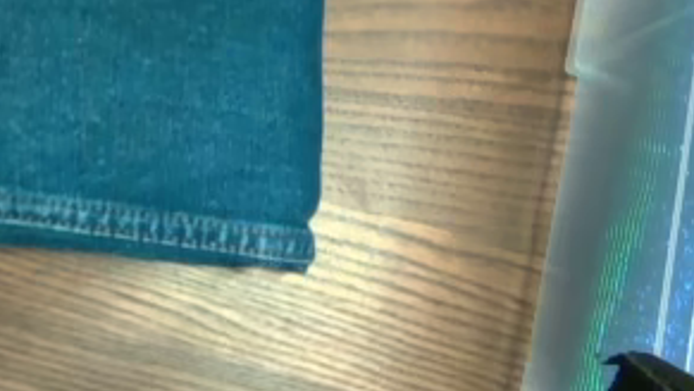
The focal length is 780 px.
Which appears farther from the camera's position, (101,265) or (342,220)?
(342,220)

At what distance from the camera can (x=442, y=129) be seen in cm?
35.3

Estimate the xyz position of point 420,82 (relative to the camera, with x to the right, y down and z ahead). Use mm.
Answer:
(32, -51, 353)

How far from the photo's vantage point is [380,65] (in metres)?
0.349

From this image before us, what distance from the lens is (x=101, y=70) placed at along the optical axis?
0.848 feet

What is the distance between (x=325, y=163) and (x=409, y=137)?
0.040 meters

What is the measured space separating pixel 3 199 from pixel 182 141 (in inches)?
2.52

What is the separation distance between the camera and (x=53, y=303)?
295mm

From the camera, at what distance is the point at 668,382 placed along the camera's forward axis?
0.300ft

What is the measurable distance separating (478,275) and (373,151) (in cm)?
6.9

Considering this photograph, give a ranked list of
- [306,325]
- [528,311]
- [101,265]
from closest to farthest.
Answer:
[101,265]
[306,325]
[528,311]

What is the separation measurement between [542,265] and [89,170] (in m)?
0.202

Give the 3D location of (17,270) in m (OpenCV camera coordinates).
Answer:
(-0.128, 0.030, 0.292)

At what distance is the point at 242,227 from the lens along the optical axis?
275 millimetres

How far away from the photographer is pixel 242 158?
0.900ft

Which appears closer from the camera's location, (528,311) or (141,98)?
(141,98)

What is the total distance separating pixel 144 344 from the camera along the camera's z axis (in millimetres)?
304

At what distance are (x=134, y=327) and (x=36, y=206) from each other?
7.2 cm

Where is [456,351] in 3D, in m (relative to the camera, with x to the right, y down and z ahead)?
(0.044, 0.064, 0.342)

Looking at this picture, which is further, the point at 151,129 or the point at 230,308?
the point at 230,308

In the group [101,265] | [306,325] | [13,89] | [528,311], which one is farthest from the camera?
[528,311]

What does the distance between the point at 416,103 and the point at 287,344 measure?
4.68 inches

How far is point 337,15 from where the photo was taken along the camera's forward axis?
1.134ft
